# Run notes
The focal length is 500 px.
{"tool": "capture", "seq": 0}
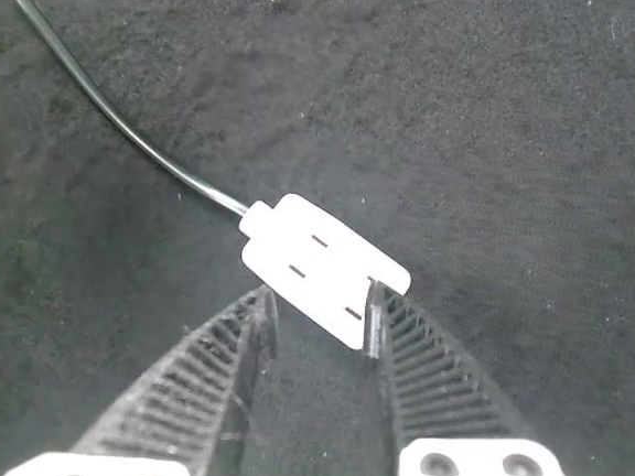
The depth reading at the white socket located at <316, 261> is 16.1 cm.
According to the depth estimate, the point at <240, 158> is 18.0 cm from the camera.
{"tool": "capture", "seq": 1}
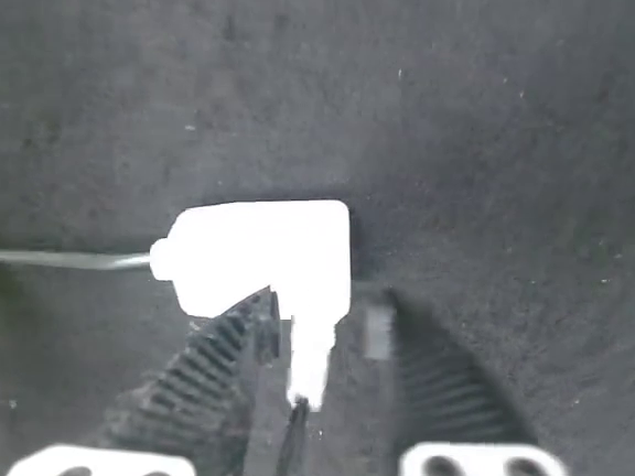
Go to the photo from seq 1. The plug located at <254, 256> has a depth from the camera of 13.8 cm.
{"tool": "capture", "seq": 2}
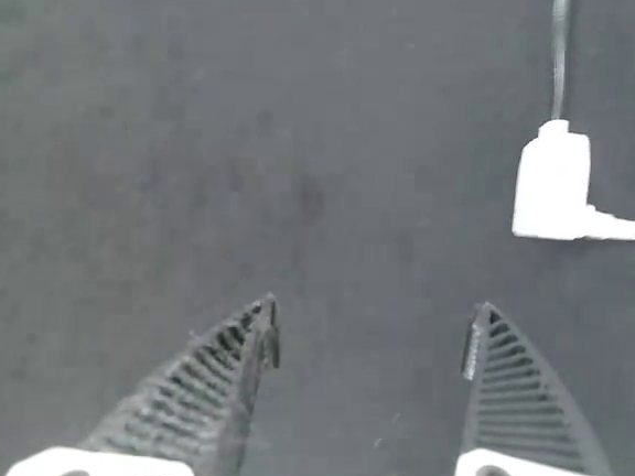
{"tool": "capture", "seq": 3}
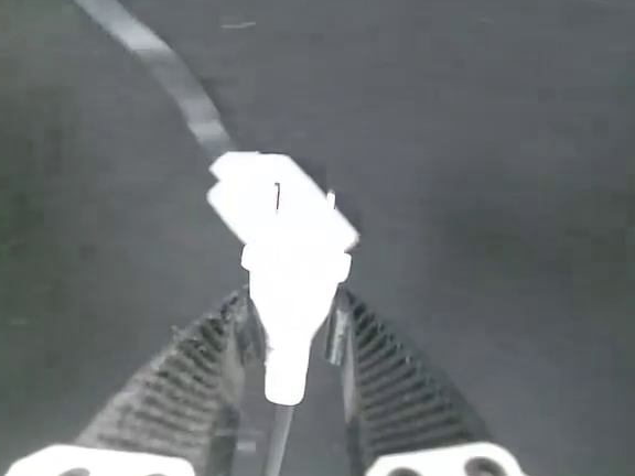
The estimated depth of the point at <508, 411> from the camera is 23.4 cm.
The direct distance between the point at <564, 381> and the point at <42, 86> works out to 26.5 cm.
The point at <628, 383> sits 23.5 cm from the camera.
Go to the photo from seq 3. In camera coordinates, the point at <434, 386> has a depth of 9.3 cm.
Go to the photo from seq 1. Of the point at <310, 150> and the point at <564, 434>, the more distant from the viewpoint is the point at <564, 434>.
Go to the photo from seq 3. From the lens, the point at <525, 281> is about 22.7 cm away.
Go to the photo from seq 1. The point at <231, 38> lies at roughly 13.0 cm from the camera.
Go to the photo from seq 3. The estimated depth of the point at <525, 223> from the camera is 22.4 cm.
